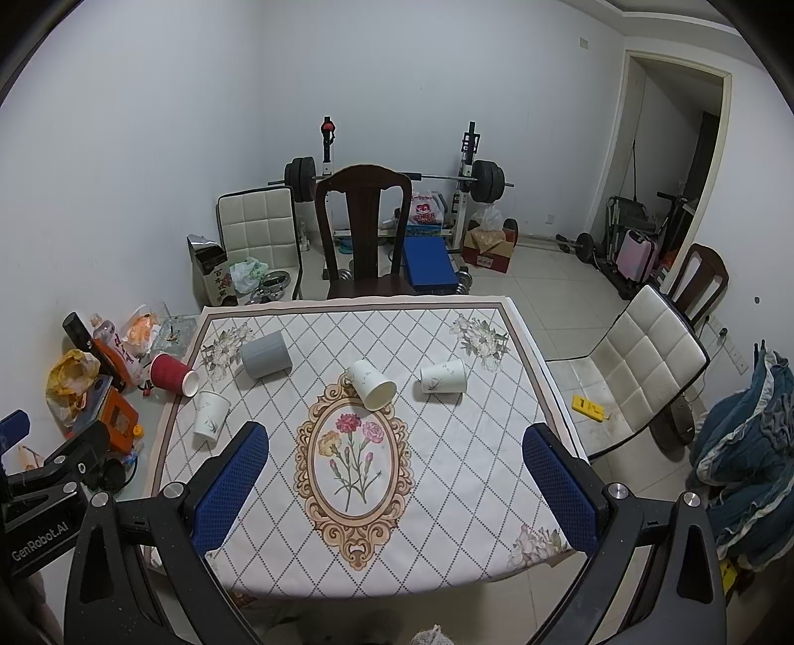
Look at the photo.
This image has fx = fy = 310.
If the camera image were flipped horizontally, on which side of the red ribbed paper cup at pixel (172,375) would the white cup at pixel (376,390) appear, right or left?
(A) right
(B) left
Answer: B
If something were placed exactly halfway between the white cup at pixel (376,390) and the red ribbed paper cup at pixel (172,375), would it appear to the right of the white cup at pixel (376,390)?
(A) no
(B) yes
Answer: A
